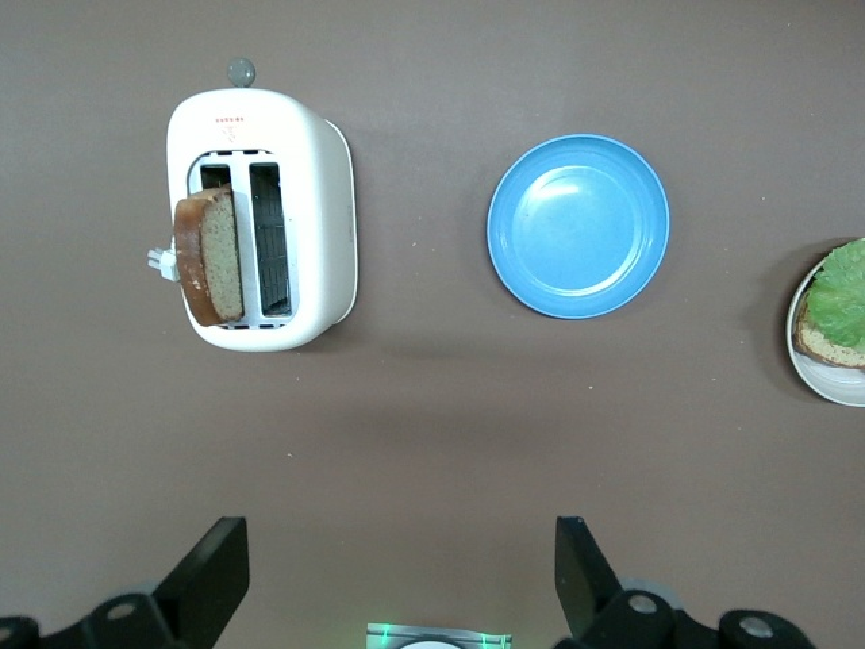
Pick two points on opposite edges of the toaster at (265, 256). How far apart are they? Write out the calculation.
Real size ~ 21.5 cm
Edge pixels: (253, 89), (273, 350)
Apparent size = sqrt((273 - 253)**2 + (350 - 89)**2) = 262 px
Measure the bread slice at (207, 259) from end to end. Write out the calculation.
Real size ~ 10.2 cm
Edge pixels: (201, 191), (213, 325)
Apparent size = sqrt((213 - 201)**2 + (325 - 191)**2) = 135 px
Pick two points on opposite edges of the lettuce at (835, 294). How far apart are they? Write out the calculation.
Real size ~ 10.3 cm
Edge pixels: (835, 250), (835, 342)
Apparent size = 342 - 250 = 92 px
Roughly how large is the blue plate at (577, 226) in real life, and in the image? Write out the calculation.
Real size ~ 19.9 cm
Edge pixels: (577, 134), (577, 318)
Apparent size = 318 - 134 = 184 px
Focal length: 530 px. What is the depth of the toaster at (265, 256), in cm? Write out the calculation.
Distance = focal length * real size / apparent size = 530 * 21.5 / 262 = 43.5 cm
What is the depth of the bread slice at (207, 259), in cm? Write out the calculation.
Distance = focal length * real size / apparent size = 530 * 10.2 / 135 = 40.0 cm
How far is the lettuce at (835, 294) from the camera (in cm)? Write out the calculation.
Distance = focal length * real size / apparent size = 530 * 10.3 / 92 = 59.3 cm
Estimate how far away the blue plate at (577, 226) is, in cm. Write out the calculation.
Distance = focal length * real size / apparent size = 530 * 19.9 / 184 = 57.3 cm
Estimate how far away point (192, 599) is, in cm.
11.7
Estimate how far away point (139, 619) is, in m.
0.101
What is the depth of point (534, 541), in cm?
67.1
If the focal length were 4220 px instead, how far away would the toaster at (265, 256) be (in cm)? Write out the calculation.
Distance = focal length * real size / apparent size = 4220 * 21.5 / 262 = 346.3 cm
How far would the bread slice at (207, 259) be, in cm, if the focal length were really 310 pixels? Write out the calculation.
Distance = focal length * real size / apparent size = 310 * 10.2 / 135 = 23.4 cm
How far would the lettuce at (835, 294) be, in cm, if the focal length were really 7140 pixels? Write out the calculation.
Distance = focal length * real size / apparent size = 7140 * 10.3 / 92 = 799.4 cm
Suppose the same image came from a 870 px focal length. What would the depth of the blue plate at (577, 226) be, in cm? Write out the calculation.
Distance = focal length * real size / apparent size = 870 * 19.9 / 184 = 94.1 cm
